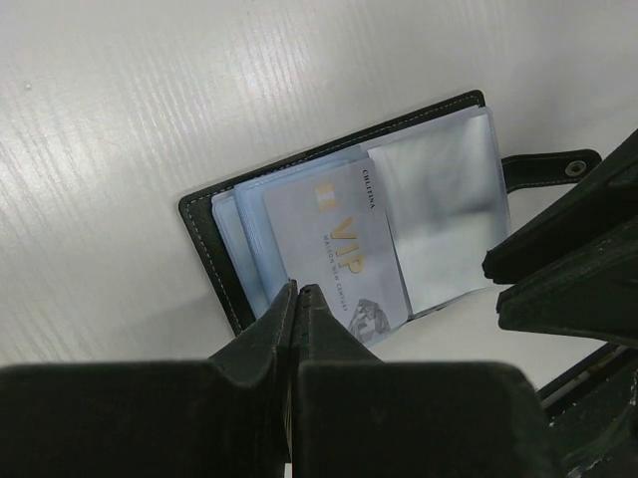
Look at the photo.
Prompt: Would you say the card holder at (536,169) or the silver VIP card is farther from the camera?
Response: The card holder.

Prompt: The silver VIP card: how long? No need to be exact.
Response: 85 mm.

